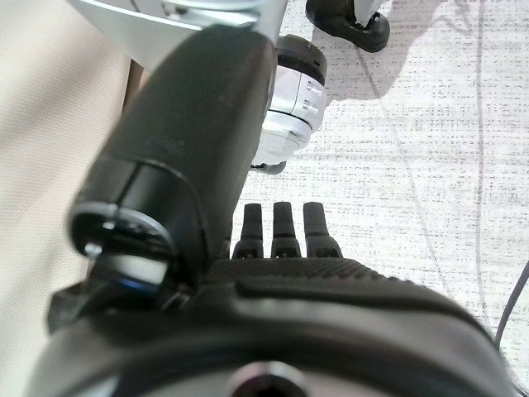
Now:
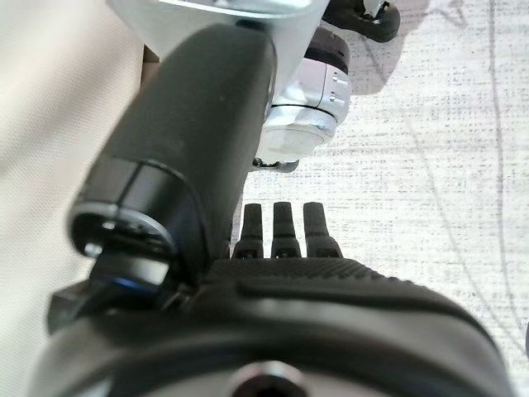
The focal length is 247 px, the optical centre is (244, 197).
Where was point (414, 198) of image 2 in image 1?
[394, 205]
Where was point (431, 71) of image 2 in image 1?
[417, 82]
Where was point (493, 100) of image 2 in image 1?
[475, 114]
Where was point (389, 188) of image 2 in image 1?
[371, 194]
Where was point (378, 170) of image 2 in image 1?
[361, 177]
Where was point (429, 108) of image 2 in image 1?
[413, 119]
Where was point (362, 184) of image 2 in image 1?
[345, 189]
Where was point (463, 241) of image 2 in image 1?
[439, 249]
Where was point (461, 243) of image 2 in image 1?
[437, 251]
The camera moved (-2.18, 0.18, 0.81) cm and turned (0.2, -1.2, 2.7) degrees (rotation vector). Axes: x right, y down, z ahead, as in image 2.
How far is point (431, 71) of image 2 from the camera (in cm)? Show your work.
Same point in image 1: (417, 82)
Lens distortion: small
Corrected for the turn = (417, 82) rotated by (-0.2, 1.2, -2.7) degrees = (419, 73)
Disparity in x = 419 - 431 = -12 px
Pixels from centre = 419 - 244 = 175 px
Depth = (focal length · move right - pixels from centre · move ahead) / disparity = (247 · (-2.18) - 175 · 0.81) / (-12) = (-538.46 - 141.75) / (-12) = -680.21 / (-12) = 56.7 cm
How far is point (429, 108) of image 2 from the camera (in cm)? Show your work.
Same point in image 1: (413, 119)
Lens distortion: small
Corrected for the turn = (413, 119) rotated by (-0.2, 1.2, -2.7) degrees = (417, 111)
Disparity in x = 417 - 429 = -12 px
Pixels from centre = 417 - 244 = 173 px
Depth = (focal length · move right - pixels from centre · move ahead) / disparity = (247 · (-2.18) - 173 · 0.81) / (-12) = (-538.46 - 140.13) / (-12) = -678.59 / (-12) = 56.5 cm
